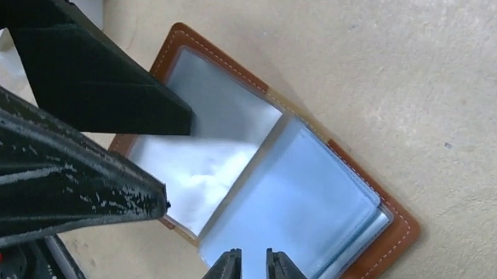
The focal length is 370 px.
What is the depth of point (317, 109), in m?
0.184
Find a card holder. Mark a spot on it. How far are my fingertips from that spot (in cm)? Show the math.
Where the fingertips would meet: pixel (254, 242), depth ≈ 14.8 cm
Card holder: pixel (208, 165), depth ≈ 20.4 cm
Forward = object depth − fingertip depth = 20.4 − 14.8 = 5.6 cm
Right of the fingertips ≈ -2.6 cm
Down from the fingertips ≈ -3.3 cm
Distance = √(forward² + right² + down²) = √(5.6² + (-2.6)² + (-3.3)²) = 7.0 cm
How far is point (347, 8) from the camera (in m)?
0.176
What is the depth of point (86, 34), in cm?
16.3
